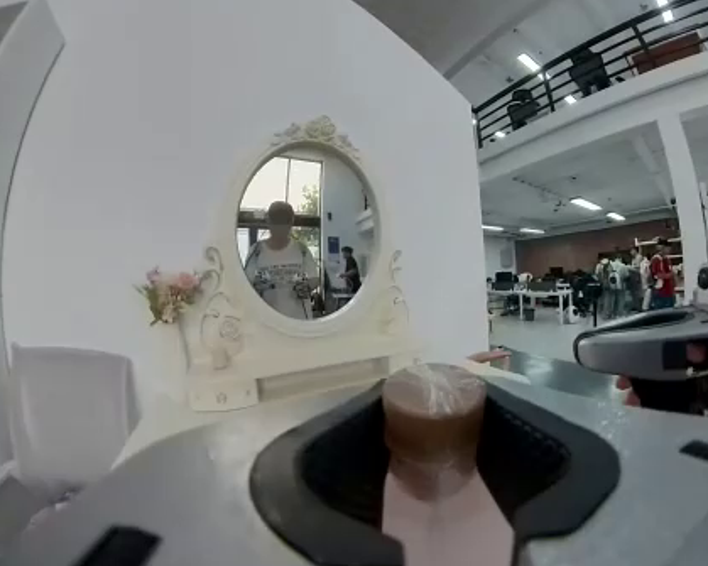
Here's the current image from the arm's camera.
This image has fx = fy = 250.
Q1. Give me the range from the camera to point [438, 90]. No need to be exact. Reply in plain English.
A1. The distance from the camera to point [438, 90] is 1.07 m.

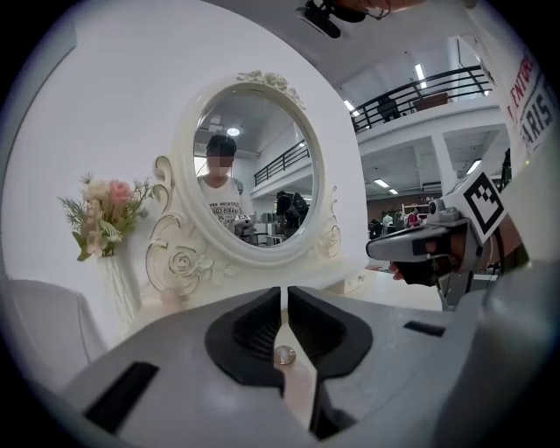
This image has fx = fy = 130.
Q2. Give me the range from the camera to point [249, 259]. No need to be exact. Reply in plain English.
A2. The distance from the camera to point [249, 259] is 0.33 m.

